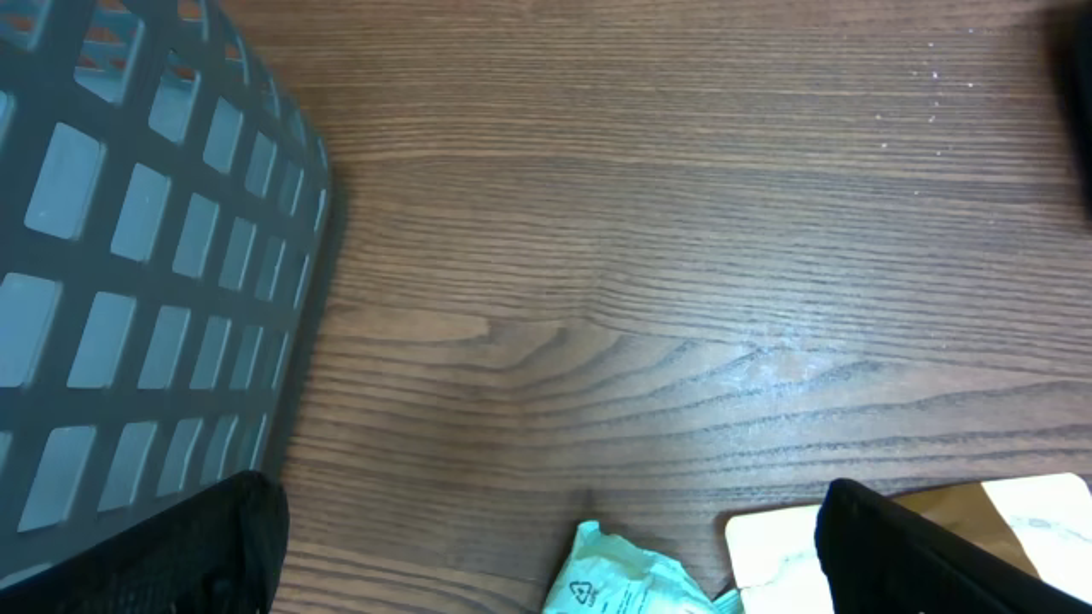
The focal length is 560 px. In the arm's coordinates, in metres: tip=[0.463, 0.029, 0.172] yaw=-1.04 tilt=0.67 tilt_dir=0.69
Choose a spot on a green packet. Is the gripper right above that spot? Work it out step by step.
Green packet: at (620, 579)
Spot straight below the gripper: (588, 451)
Offset right in the image ≈ 0.014 m
Offset up in the image ≈ -0.051 m
Image right, in the arm's axes = (cos(yaw), sin(yaw)) = (cos(-1.04), sin(-1.04)) = (0.506, -0.862)
Image up, in the arm's axes = (-sin(yaw), cos(yaw)) = (0.862, 0.506)
Move = offset right × image right + offset up × image up = 0.014 × (0.506, -0.862) + (-0.051) × (0.862, 0.506) = (-0.037, -0.038) m
New position = tip + move = (0.463, 0.029) + (-0.037, -0.038) = (0.426, -0.009) m
Distance to move = √((-0.037)² + (-0.038)²) = 0.053 m
Lined up (within 0.02 m)? 0.053 ≥ 0.02, so no
